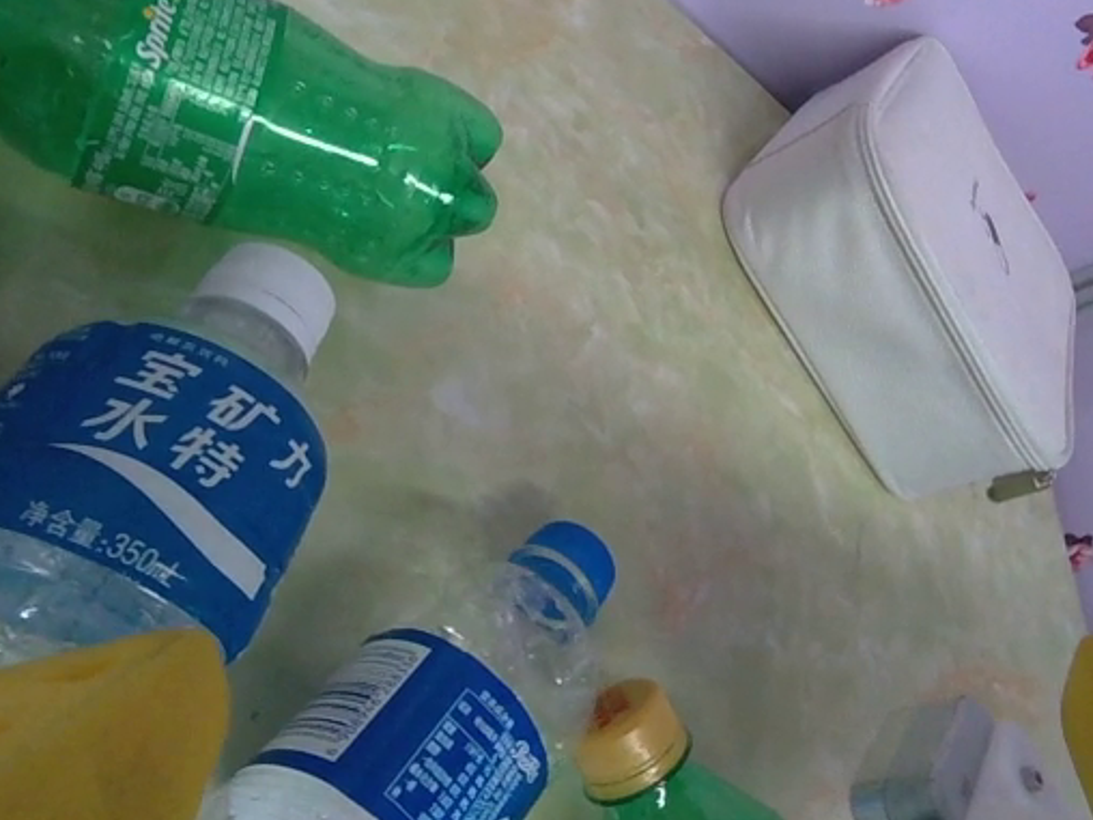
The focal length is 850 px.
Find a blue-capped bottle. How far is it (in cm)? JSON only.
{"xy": [409, 773], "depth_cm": 17.0}
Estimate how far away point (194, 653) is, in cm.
8.8
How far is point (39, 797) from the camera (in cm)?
6.5
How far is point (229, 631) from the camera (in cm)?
15.6
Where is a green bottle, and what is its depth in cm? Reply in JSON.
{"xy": [151, 80], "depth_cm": 18.3}
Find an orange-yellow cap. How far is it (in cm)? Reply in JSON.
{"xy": [635, 745], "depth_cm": 23.9}
